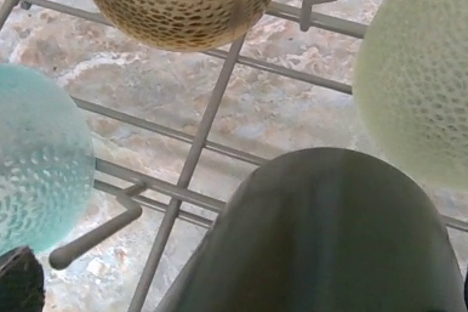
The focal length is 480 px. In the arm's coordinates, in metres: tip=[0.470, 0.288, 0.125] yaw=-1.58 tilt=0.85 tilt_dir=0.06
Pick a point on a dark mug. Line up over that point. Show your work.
Dark mug: pixel (329, 257)
Spot straight below the gripper: (252, 272)
Gap right in the image: about 0.015 m
Gap up in the image: about 0.003 m
Image right, in the arm's axes = (cos(yaw), sin(yaw)) = (cos(-1.58), sin(-1.58)) = (-0.009, -1.000)
Image up, in the arm's axes = (-sin(yaw), cos(yaw)) = (1.000, -0.009)
Move = gap right * image right + gap up * image up = 0.015 * (-0.009, -1.000) + 0.003 * (1.000, -0.009) = (0.003, -0.015) m
Target = tip + move = (0.470, 0.288) + (0.003, -0.015) = (0.473, 0.273) m
Distance to move = sqrt(0.003^2 + (-0.015)^2) = 0.015 m
Lined up before moving (within 0.02 m)? 0.015 < 0.02, so yes
